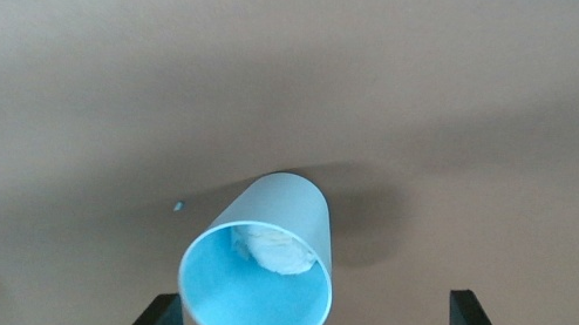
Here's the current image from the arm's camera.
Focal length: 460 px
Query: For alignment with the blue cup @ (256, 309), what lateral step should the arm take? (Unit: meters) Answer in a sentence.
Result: The off-center distance of the blue cup @ (256, 309) from the gripper centerline is 0.040 m to the left.
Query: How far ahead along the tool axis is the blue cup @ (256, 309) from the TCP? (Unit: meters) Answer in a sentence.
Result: To be level with the blue cup @ (256, 309), the gripper must still advance 0.083 m.
